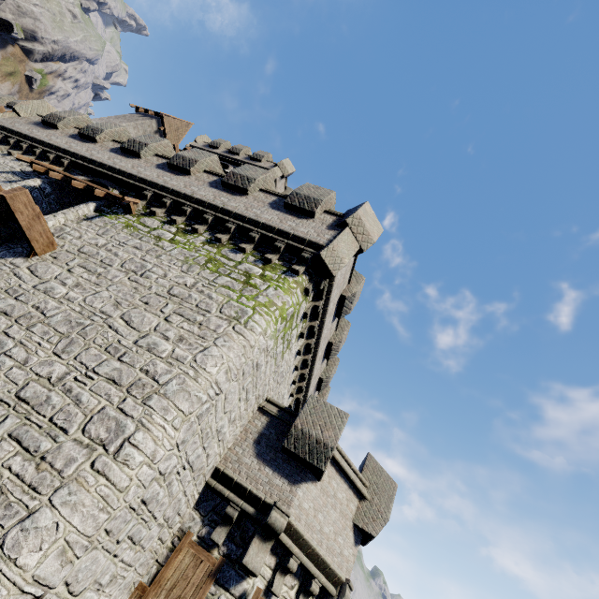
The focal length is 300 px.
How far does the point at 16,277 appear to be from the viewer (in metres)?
7.86

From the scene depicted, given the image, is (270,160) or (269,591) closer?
(269,591)

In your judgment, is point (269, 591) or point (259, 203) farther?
point (259, 203)

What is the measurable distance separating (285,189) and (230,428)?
26265 millimetres

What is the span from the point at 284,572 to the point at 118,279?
882 centimetres

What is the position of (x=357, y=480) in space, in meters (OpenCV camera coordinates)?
(1.84, 5.79, 9.58)

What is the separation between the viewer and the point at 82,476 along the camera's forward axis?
15.4 ft

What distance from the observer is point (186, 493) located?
7.20 metres

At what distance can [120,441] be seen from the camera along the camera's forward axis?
16.9ft

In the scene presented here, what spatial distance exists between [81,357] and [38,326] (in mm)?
1529

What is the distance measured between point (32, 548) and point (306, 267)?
8.00m

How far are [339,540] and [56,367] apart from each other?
8662 mm

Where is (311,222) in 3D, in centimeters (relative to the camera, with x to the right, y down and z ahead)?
(43, -281, 1091)

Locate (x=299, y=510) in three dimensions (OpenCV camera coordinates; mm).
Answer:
(13, 5643, 8008)

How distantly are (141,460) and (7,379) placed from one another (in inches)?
126

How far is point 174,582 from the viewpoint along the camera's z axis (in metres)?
6.85

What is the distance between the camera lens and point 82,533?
14.7 ft

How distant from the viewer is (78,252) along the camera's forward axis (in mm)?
8930

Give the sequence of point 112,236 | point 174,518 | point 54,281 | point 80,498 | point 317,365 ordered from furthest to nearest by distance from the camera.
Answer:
point 317,365 > point 112,236 > point 54,281 > point 174,518 > point 80,498

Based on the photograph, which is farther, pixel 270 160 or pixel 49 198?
pixel 270 160

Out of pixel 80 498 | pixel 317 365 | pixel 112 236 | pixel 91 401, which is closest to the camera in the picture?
pixel 80 498

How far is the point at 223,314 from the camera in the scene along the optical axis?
25.1ft

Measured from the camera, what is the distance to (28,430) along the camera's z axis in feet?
16.8
